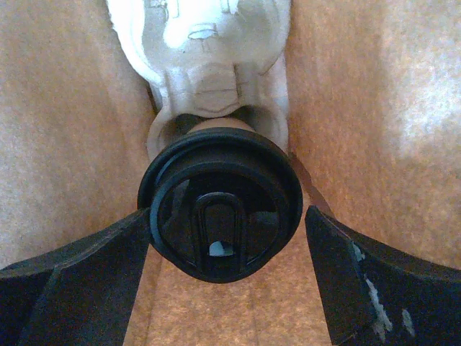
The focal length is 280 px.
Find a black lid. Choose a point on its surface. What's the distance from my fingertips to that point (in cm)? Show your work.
Where the fingertips would meet: pixel (228, 212), depth ≈ 14.9 cm
Black lid: pixel (221, 192), depth ≈ 13.2 cm
Ahead = object depth − fingertip depth = 13.2 − 14.9 = -1.7 cm
Right of the fingertips ≈ -0.3 cm
Down from the fingertips ≈ -1.1 cm
Distance = √(ahead² + right² + down²) = √((-1.7)² + (-0.3)² + (-1.1)²) = 2.0 cm
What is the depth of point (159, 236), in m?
0.141
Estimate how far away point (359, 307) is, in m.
0.086
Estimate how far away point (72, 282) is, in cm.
7.5
